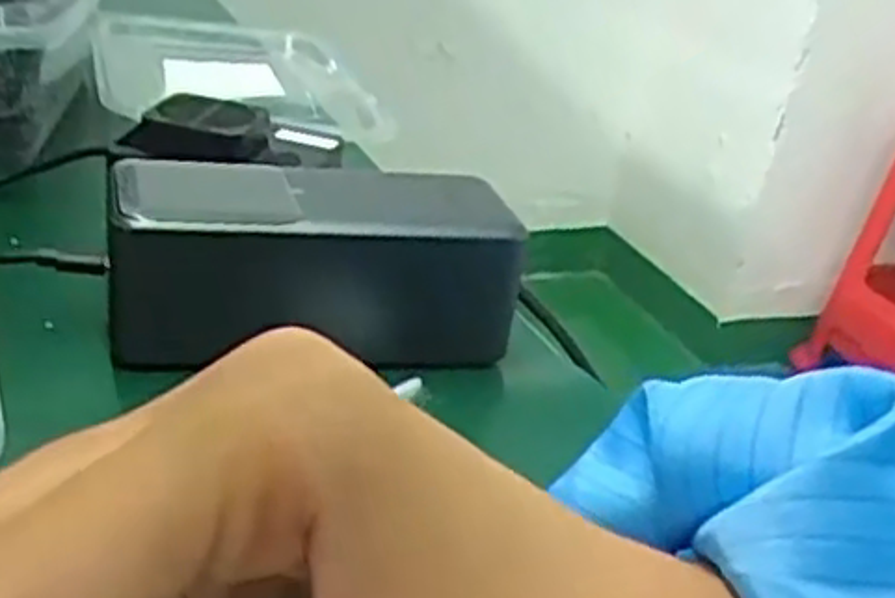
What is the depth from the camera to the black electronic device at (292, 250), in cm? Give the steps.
Opposite edges: (109, 263), (521, 263)
True size across the view ≈ 13.6 cm
Size in the image = 521 − 109 = 412 px
Focal length ≈ 1120 px
Distance = focal length × true size / size in the image = 1120 × 13.6 / 412 = 37.0 cm
